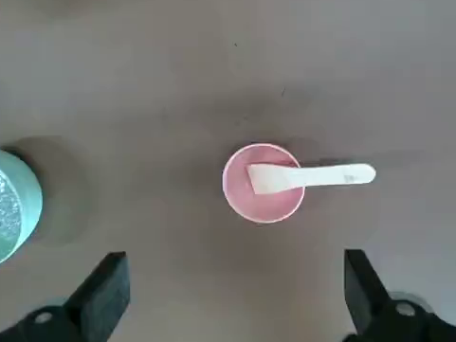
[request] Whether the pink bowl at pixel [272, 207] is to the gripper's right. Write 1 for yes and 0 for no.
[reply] 1
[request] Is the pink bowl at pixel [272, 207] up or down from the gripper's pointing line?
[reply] down
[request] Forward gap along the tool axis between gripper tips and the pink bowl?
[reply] approx. 388 millimetres
